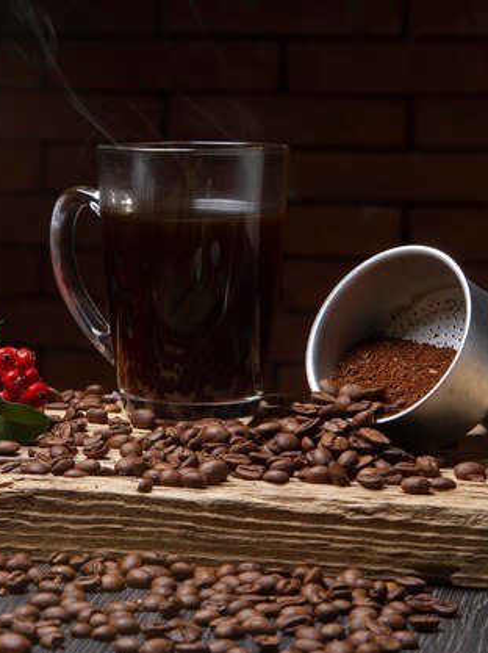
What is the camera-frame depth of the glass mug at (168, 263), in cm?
92.0
